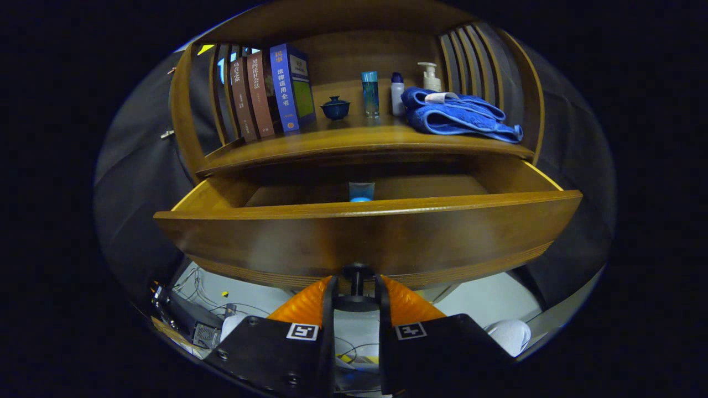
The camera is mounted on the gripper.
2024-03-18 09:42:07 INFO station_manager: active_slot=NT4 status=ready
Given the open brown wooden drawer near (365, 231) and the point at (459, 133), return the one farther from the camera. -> the point at (459, 133)
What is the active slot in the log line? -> NT4
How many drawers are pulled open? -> One drawer is pulled open.
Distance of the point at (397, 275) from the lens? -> 0.146 m
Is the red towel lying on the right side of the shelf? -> The towel on the right side of the shelf is blue, not red.
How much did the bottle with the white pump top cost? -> Can't tell from the photo.
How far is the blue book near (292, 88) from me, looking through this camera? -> 0.284 m
